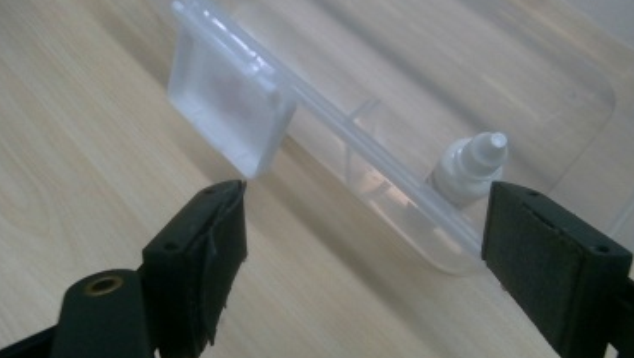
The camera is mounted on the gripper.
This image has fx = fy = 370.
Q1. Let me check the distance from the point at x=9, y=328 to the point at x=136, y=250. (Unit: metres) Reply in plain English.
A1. The straight-line distance between the point at x=9, y=328 and the point at x=136, y=250 is 0.083 meters.

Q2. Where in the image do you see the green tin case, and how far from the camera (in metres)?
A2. I can't answer that: there isn't a green tin case in the photo.

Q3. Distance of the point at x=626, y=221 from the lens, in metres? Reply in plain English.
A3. The picture puts the point at x=626, y=221 at a depth of 0.215 meters.

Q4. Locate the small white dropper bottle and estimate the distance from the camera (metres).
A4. x=472, y=168, 0.162 meters

